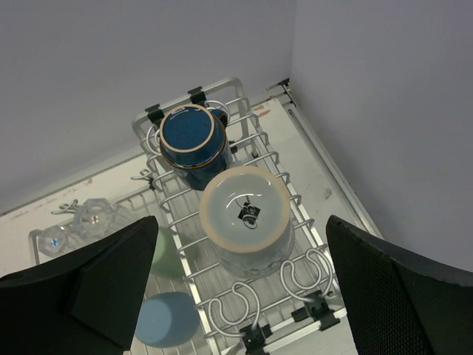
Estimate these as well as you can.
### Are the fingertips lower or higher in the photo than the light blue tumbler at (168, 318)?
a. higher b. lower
a

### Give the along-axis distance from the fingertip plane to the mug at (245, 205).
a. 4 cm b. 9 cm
a

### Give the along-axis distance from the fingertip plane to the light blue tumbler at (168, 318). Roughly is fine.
2 cm

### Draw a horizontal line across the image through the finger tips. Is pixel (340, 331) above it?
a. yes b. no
b

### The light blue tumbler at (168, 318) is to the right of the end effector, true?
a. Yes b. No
b

